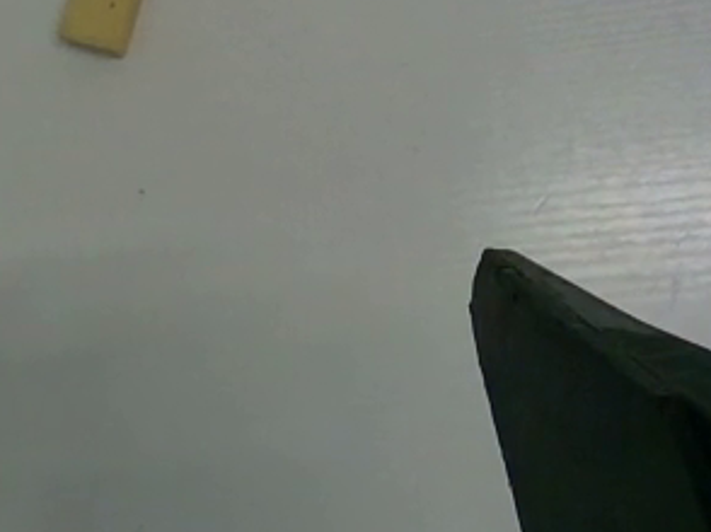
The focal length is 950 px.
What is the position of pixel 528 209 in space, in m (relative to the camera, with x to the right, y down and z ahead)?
(0.053, -0.018, 0.304)

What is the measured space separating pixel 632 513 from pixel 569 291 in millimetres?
34

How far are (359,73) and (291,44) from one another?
24mm

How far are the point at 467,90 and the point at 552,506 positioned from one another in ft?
0.660

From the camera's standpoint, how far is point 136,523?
0.306 metres

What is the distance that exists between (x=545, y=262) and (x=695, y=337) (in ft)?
0.159

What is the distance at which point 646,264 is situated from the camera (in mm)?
303

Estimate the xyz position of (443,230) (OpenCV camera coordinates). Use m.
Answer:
(0.027, -0.012, 0.305)

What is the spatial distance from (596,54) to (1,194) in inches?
7.86

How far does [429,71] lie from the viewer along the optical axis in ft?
1.003

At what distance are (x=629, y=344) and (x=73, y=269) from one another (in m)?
0.234

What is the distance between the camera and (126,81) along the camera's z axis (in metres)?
0.307

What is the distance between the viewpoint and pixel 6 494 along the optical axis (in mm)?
307

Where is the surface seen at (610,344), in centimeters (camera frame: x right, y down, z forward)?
(2.7, 0.8, 10.8)

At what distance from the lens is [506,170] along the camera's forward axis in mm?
305

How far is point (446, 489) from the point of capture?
0.304 m

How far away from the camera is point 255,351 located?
0.306 m

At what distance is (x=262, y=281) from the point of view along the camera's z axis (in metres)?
0.306
